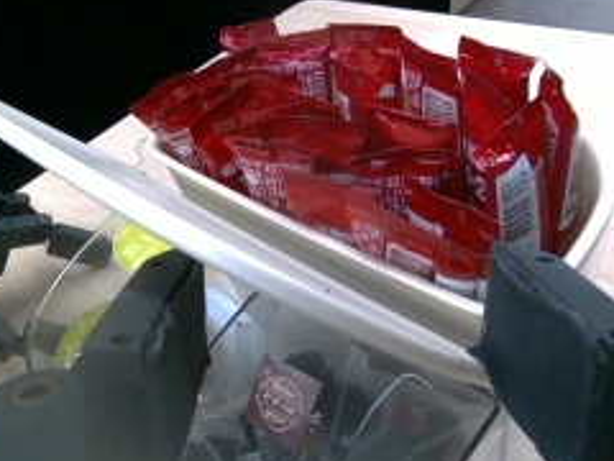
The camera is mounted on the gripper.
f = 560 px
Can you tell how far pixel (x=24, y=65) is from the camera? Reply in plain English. Seen from the camera, pixel (x=24, y=65) lies at a depth of 74.1 centimeters.
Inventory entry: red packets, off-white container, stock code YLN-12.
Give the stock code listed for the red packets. The stock code listed for the red packets is YLN-12.
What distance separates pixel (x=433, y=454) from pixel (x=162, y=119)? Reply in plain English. Straight-line distance, pixel (x=433, y=454) to pixel (x=162, y=119): 13.7 centimeters.
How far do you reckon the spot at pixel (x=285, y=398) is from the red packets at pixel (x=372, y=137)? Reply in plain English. The 3D distance between the spot at pixel (x=285, y=398) and the red packets at pixel (x=372, y=137) comes to 7.8 centimeters.
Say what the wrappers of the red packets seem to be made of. They seem to be made of shiny plastic or foil.
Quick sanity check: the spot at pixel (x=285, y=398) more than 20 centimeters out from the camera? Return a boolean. false
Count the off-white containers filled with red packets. There is one off-white container filled with red packets.
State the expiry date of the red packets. Can't tell from the photo.
